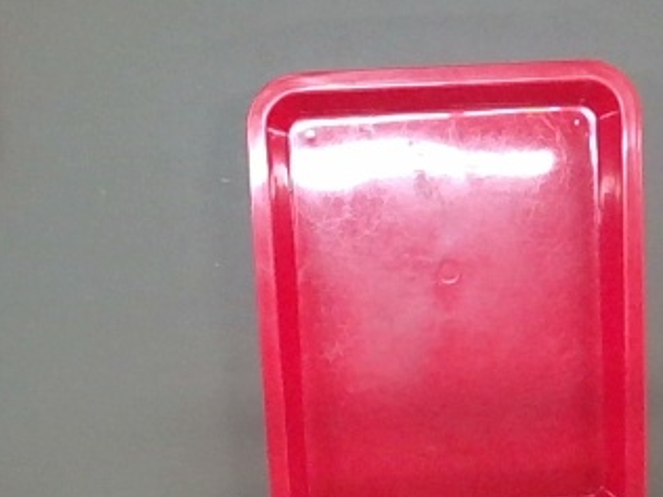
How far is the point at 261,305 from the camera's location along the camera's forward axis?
55.8 cm

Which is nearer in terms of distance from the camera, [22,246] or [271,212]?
[271,212]

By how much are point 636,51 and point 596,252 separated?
14.1 cm

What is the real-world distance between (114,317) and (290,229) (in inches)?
5.65

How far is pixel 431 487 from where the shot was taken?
22.71 inches

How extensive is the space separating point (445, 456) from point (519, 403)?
66mm

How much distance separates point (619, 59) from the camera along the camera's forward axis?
56.1 cm

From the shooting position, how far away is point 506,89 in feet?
1.801

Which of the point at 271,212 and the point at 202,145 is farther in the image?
the point at 202,145

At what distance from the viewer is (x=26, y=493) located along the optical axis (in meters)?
0.610

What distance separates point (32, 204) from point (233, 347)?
0.174m

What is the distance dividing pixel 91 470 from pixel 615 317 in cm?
39.6

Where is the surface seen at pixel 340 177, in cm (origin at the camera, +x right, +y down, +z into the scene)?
(0.8, -4.9, 58.2)

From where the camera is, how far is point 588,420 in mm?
564

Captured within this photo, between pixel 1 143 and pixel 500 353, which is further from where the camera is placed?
pixel 1 143

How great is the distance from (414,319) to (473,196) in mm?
97

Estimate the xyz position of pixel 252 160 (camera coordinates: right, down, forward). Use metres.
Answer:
(-0.051, -0.057, 0.558)

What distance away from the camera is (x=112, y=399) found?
0.602 meters

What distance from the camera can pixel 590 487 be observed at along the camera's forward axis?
56.4cm

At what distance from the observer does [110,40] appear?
0.599 m

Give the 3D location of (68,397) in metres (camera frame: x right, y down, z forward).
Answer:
(-0.191, 0.110, 0.606)
